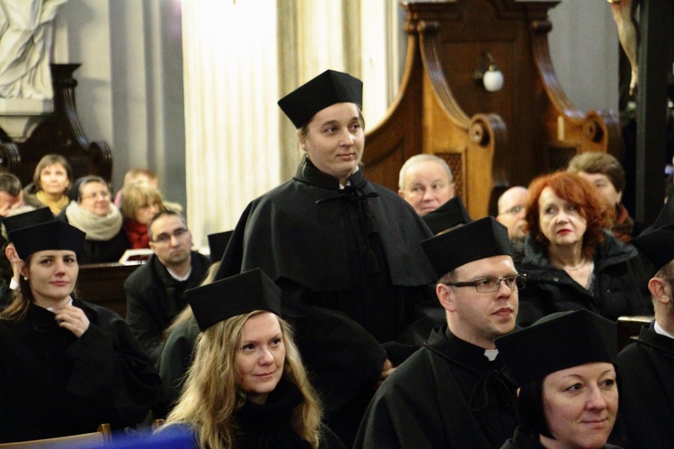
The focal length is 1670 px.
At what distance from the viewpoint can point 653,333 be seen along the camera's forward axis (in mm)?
5834

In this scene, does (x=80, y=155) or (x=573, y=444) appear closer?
(x=573, y=444)

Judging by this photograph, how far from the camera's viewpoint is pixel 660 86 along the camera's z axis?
870cm

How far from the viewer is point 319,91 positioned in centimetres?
651

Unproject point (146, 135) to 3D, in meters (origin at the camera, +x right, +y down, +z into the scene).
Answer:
(-2.24, -1.05, 19.65)

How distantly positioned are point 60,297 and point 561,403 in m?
3.13

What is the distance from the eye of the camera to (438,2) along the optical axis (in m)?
12.2

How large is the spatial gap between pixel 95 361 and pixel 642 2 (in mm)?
3630

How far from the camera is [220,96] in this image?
14.4m

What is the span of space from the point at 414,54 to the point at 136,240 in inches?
105

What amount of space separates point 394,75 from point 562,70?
167 cm

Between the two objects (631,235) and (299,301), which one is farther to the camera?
(631,235)

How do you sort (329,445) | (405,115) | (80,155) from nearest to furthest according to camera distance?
(329,445), (405,115), (80,155)

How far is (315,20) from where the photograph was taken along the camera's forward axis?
13.7 metres

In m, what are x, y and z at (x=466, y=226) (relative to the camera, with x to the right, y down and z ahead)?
(0.44, 0.01, 5.67)

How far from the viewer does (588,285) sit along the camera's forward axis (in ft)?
25.9

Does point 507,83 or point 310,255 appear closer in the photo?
point 310,255

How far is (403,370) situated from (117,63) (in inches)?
570

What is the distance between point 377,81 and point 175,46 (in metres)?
7.21

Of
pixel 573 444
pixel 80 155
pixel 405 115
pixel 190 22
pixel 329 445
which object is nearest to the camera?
pixel 573 444

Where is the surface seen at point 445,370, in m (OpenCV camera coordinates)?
(0.36, 0.48, 5.49)

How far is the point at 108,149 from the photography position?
18260mm

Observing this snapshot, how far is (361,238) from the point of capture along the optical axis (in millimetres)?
6577
